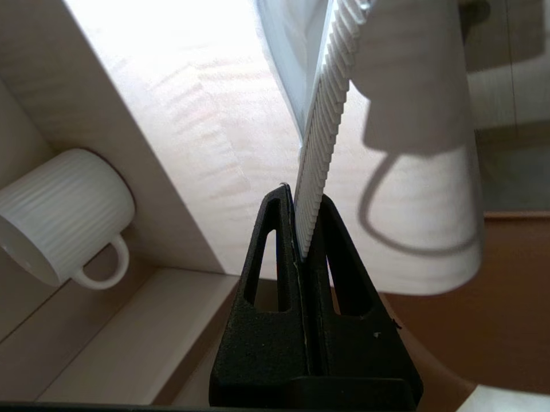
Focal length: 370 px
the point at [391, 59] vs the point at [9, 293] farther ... point at [9, 293]
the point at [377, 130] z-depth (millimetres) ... 198
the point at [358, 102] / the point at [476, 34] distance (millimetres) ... 813
